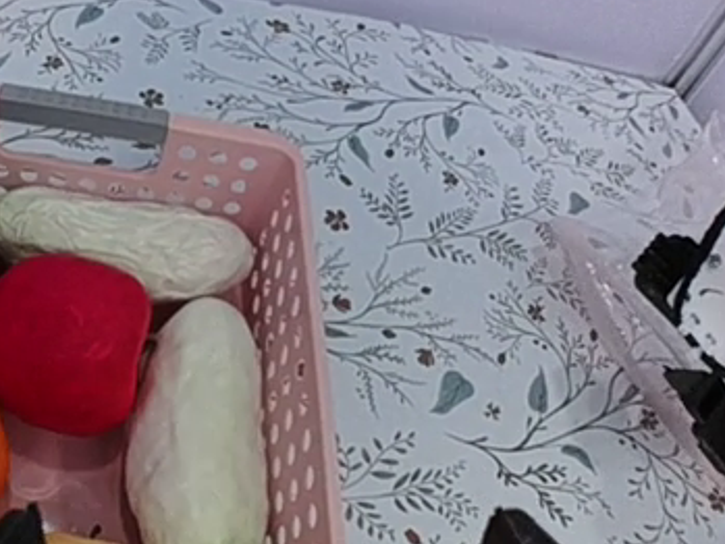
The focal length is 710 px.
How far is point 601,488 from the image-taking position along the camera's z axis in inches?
15.35

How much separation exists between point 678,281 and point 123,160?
0.28m

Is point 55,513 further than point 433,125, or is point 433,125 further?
point 433,125

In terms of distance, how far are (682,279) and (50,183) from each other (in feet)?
1.03

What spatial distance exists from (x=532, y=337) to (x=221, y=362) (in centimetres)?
22.4

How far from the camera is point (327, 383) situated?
0.862 feet

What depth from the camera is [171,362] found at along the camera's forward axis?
0.28m

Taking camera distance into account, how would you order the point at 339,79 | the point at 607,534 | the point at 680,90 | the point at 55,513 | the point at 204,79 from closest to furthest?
the point at 55,513 → the point at 607,534 → the point at 204,79 → the point at 339,79 → the point at 680,90

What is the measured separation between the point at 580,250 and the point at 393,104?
0.579 ft

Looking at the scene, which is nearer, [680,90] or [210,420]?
[210,420]

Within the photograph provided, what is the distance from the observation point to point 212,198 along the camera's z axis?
33.9 cm

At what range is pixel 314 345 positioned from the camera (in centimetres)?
27.0

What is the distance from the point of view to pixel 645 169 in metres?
0.62

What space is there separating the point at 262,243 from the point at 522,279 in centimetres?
19.6

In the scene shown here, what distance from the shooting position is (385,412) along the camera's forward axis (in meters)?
0.36

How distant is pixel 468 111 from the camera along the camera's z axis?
55.8cm

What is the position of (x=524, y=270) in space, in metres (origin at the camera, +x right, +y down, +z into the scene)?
(0.109, 0.001, 0.470)

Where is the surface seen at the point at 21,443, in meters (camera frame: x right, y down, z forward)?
(-0.143, 0.077, 0.274)

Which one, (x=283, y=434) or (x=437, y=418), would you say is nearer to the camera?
(x=283, y=434)

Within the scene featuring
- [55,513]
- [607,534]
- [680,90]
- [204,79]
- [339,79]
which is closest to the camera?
[55,513]

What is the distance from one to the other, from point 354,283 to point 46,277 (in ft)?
0.63

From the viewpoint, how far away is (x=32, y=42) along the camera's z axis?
0.42 metres

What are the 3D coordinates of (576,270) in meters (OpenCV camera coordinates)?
(0.153, 0.001, 0.492)
